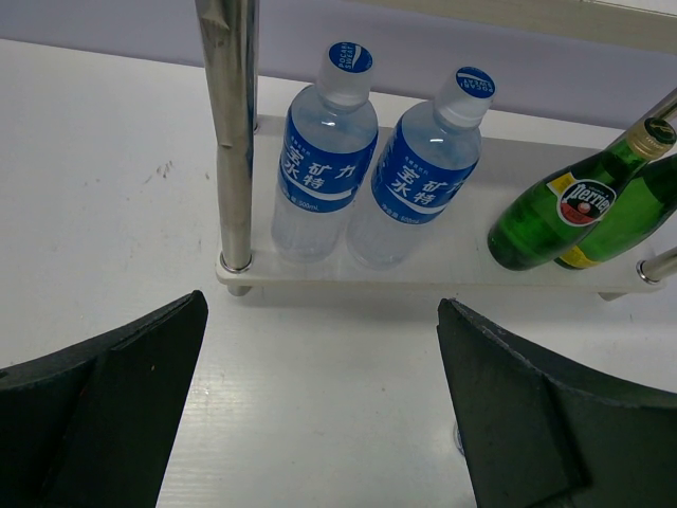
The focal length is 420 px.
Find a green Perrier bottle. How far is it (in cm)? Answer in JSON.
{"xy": [557, 211], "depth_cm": 35.1}
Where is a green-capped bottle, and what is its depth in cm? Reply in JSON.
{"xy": [647, 201], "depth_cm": 35.2}
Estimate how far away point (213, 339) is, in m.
0.412
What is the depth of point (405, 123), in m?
0.271
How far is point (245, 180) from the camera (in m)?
0.262
